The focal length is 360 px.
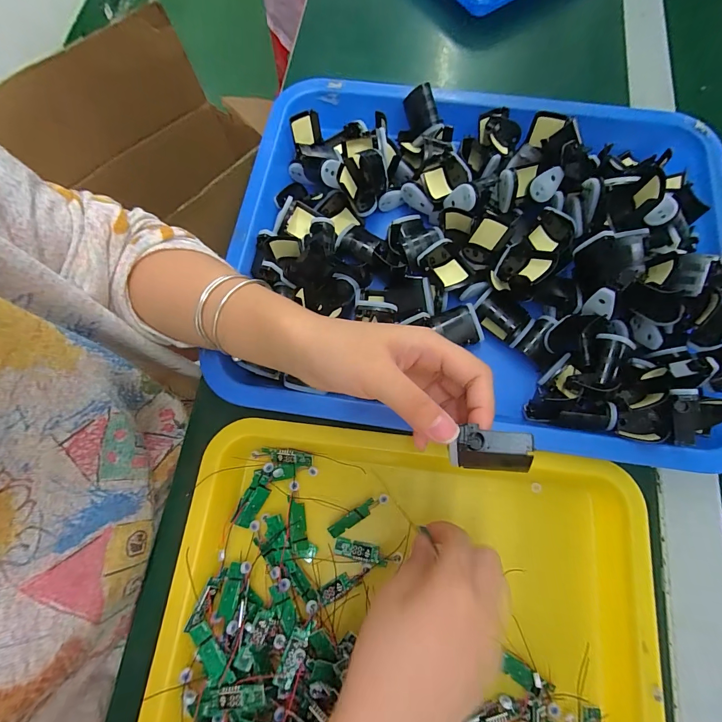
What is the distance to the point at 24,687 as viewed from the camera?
18.0 centimetres

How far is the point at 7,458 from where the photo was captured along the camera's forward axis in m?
0.194

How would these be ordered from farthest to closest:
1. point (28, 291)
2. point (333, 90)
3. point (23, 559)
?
point (333, 90) > point (28, 291) > point (23, 559)

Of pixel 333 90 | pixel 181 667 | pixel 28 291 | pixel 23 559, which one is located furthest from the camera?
pixel 333 90

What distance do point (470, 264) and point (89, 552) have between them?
13.55 inches

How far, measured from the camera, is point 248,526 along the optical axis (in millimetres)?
285

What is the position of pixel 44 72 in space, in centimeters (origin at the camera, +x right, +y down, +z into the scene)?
(-59.4, -54.5, 72.5)

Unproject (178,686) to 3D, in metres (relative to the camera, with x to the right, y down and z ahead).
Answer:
(-0.118, 0.215, 0.239)

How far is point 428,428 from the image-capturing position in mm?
175

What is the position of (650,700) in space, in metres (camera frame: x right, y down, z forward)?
(0.186, 0.218, 0.213)

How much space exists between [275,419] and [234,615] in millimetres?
142

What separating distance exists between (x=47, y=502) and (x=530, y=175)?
42.8 centimetres

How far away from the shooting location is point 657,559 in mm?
263

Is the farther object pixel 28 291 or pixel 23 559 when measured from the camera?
pixel 28 291

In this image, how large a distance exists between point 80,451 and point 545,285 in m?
0.371

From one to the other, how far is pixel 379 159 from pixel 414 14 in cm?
30.0

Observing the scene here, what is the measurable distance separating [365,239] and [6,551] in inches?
12.54

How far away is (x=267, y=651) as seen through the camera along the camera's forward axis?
0.246 m

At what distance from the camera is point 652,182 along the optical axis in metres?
0.273

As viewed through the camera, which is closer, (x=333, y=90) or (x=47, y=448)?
(x=47, y=448)

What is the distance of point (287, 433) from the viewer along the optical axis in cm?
28.1

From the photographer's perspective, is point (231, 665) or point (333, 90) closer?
point (231, 665)

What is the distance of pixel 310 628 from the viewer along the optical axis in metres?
0.247
